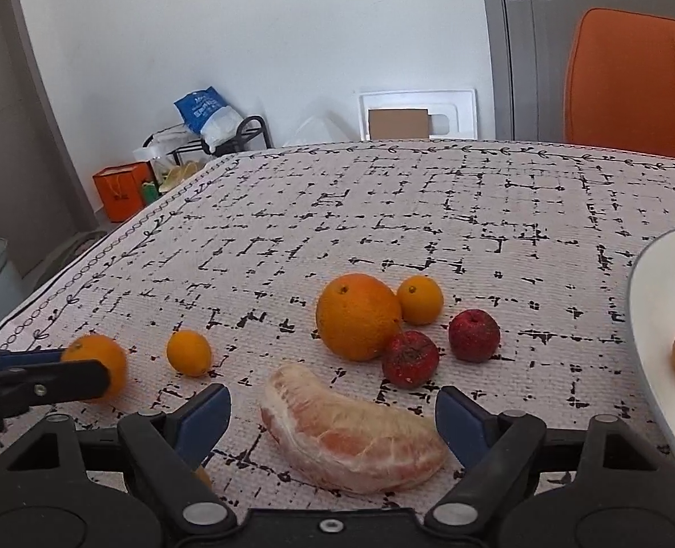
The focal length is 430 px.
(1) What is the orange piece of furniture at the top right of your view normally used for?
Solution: Sitting on
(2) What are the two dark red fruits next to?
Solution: They are next to the two orange fruits in the middle of the table.
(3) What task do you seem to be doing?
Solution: You seem to be picking up a peeled citrus segment with your gripper.
(4) Of the spot at pixel <175, 25> and the spot at pixel <272, 414>, which has the smaller depth? Reply in plain English.
Solution: The spot at pixel <272, 414> is the nearer one.
